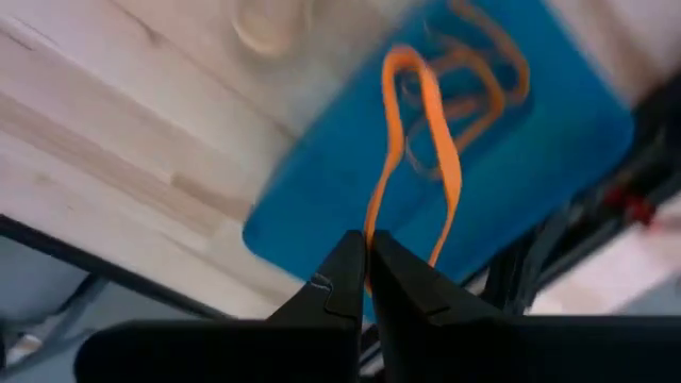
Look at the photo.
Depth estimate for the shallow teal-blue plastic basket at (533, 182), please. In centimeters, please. about 20.6 cm
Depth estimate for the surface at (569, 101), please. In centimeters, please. about 21.8 cm
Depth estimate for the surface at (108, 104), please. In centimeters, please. about 22.1 cm
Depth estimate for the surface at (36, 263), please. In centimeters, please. about 28.4 cm
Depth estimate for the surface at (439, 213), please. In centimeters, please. about 26.7 cm
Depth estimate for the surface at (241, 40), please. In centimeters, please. about 20.5 cm
